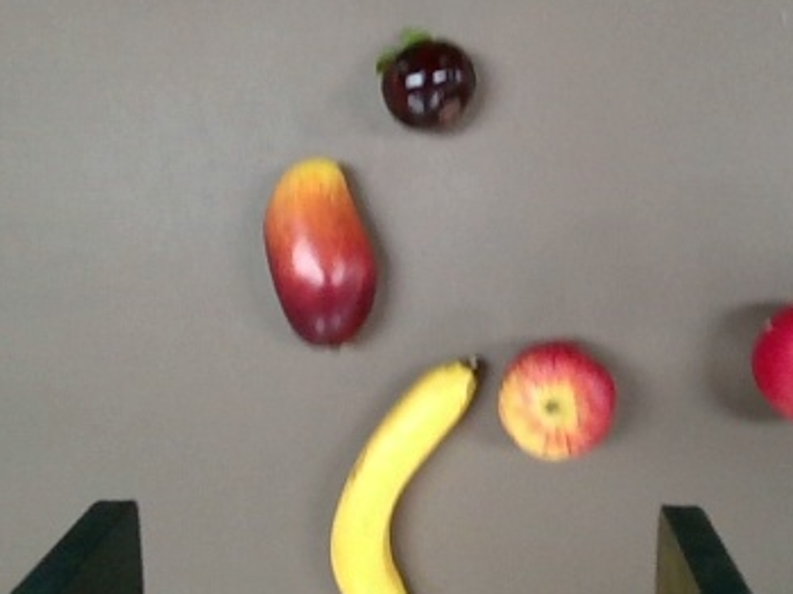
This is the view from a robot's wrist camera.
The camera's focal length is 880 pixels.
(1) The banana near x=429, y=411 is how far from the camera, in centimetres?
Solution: Maybe 56.2 centimetres.
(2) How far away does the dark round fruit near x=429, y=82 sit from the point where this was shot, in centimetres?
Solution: 54.8 centimetres, roughly.
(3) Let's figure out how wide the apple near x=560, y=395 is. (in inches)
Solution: About 2.7 inches.
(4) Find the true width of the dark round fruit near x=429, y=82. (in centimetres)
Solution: Probably around 5.9 centimetres.
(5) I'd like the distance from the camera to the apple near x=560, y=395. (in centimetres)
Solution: Maybe 52.7 centimetres.
